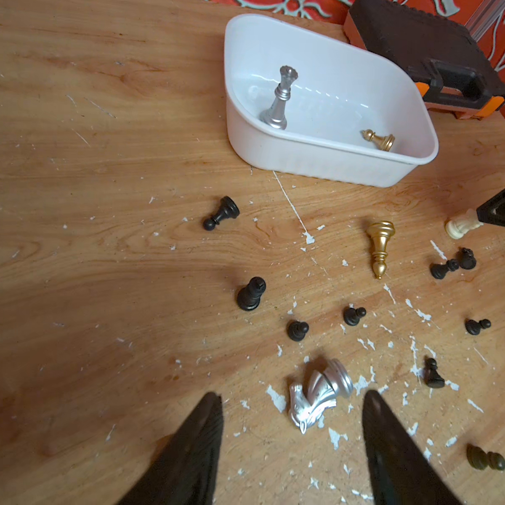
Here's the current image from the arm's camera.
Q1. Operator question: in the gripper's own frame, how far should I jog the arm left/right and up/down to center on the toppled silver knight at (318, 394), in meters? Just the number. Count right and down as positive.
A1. (0.021, 0.104)

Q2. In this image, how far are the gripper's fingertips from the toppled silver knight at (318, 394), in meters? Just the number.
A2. 0.133

